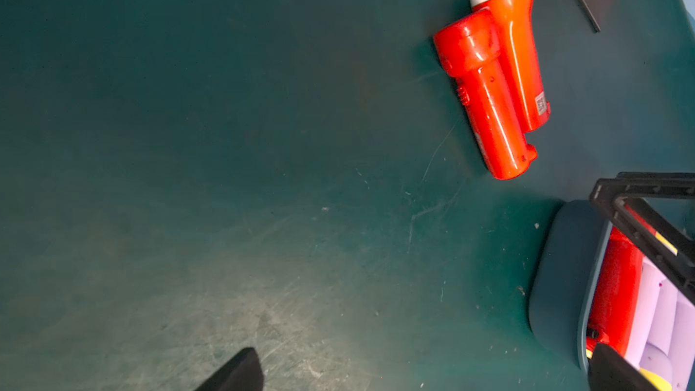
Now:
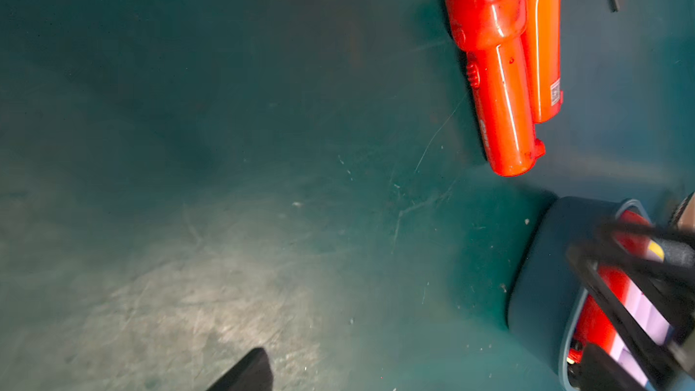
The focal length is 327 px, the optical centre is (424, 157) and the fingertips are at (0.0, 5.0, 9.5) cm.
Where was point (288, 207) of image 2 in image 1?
[319, 211]
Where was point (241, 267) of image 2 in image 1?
[283, 260]
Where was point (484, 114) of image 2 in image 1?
[478, 127]
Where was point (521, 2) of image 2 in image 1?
[492, 32]
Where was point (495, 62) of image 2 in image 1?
[479, 82]
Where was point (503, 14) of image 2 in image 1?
[479, 43]
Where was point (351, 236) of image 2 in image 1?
[371, 236]
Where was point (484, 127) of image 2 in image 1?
[479, 139]
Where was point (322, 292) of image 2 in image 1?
[350, 285]
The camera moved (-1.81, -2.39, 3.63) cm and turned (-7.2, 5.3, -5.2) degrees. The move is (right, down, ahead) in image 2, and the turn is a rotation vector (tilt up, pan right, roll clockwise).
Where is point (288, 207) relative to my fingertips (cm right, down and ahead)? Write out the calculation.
In image 1: (319, 211)
Lens distortion: small
Corrected for the turn = (319, 211) rotated by (7.2, -5.3, 5.2) degrees = (283, 159)
Shift in y = 159 − 207 = -48 px
Pixels from centre = 159 − 157 = 2 px
Depth = (focal length × move down − pixels from centre × move ahead) ÷ shift = (327 × (-2.39) − 2 × 3.63) ÷ (-48) = (-781.53 − 7.26) ÷ (-48) = -788.79 ÷ (-48) = 16.4 cm
Right of the camera ≈ -6.8 cm
Down from the camera ≈ 2.3 cm
Offset = (right, down, depth) − fingertips = (-6.8, 2.3, 16.4) − (0.0, 5.0, 9.5) = (-6.8, -2.7, 6.9) cm
If I closed now, would that point be between the fingertips? no
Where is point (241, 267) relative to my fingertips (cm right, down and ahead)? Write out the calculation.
In image 1: (283, 260)
Lens distortion: small
Corrected for the turn = (283, 260) rotated by (7.2, -5.3, 5.2) degrees = (243, 205)
Shift in y = 205 − 267 = -62 px
Pixels from centre = 205 − 157 = 48 px
Depth = (focal length × move down − pixels from centre × move ahead) ÷ shift = (327 × (-2.39) − 48 × 3.63) ÷ (-62) = (-781.53 − 174.24) ÷ (-62) = -955.77 ÷ (-62) = 15.4 cm
Right of the camera ≈ -8.6 cm
Down from the camera ≈ 4.8 cm
Offset = (right, down, depth) − fingertips = (-8.6, 4.8, 15.4) − (0.0, 5.0, 9.5) = (-8.6, -0.2, 5.9) cm
If I closed now, would that point be between the fingertips? no
